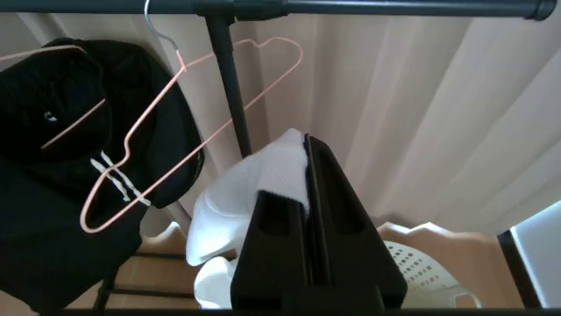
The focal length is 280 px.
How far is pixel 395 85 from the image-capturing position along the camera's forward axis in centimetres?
65.1

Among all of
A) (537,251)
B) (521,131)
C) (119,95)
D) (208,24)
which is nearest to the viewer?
(208,24)

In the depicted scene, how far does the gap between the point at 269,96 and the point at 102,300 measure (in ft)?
3.91

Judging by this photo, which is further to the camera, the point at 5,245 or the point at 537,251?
the point at 537,251

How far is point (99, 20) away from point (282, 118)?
45.0cm

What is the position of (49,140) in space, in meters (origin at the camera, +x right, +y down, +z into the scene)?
(-0.386, -0.030, 0.465)

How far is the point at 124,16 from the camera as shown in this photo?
0.54 meters

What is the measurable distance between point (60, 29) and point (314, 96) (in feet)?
1.86

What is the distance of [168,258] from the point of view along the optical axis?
133.0cm

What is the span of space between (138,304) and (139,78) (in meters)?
1.07

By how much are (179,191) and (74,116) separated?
32.2cm

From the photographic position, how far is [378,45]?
57.3 centimetres

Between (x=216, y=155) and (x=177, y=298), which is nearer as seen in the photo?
(x=216, y=155)

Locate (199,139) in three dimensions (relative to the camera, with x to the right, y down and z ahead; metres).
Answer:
(-0.229, -0.054, 0.801)

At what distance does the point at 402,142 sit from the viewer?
801 millimetres

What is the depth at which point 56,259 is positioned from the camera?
1.658 feet

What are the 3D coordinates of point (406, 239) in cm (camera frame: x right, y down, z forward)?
(59.5, 38.3, 133.9)

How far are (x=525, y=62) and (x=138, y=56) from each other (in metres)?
0.78

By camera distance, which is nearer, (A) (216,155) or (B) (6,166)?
(B) (6,166)

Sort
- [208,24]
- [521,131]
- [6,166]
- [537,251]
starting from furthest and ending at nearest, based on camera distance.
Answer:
[537,251] → [521,131] → [6,166] → [208,24]

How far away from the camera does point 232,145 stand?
2.940 feet

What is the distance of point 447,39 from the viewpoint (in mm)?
547

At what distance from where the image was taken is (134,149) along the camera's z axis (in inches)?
23.17
